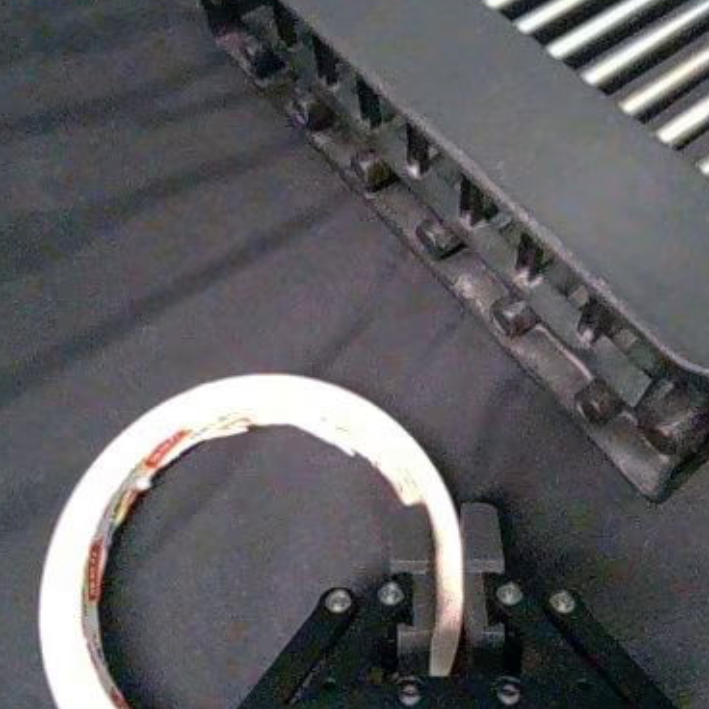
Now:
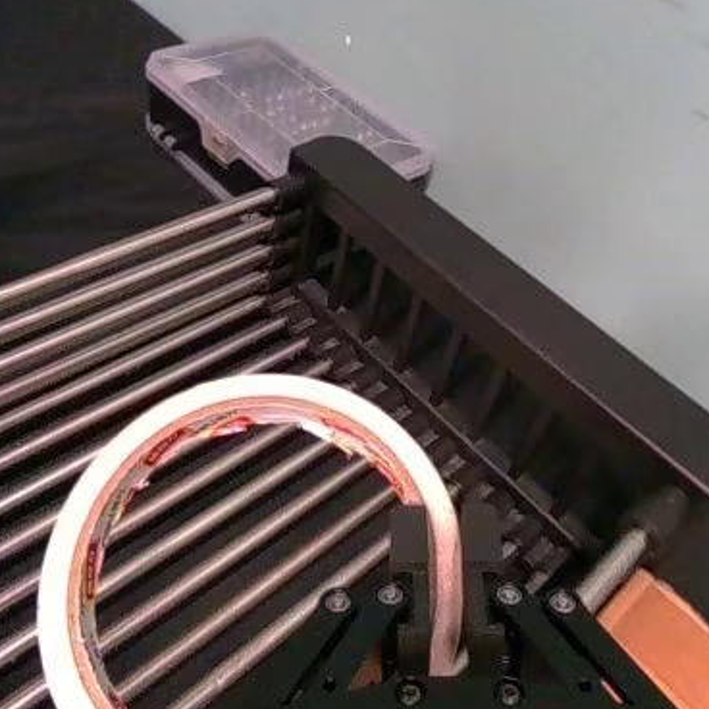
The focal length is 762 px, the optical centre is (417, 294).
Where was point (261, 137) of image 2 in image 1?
out of view
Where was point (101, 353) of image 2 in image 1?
out of view
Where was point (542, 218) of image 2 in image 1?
out of view
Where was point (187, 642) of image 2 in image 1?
[656, 88]
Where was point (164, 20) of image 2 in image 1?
out of view
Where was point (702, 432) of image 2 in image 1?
out of view
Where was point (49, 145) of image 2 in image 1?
out of view
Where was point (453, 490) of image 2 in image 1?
out of view
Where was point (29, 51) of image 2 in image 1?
out of view
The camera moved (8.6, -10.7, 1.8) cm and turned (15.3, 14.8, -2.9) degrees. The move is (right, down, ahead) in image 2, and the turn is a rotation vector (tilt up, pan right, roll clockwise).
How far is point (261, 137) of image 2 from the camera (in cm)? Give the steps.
Match in image 1: out of view, so can't triangulate
Estimated depth: about 39.8 cm
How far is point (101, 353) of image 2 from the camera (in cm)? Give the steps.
Match in image 1: out of view, so can't triangulate
Estimated depth: about 30.2 cm
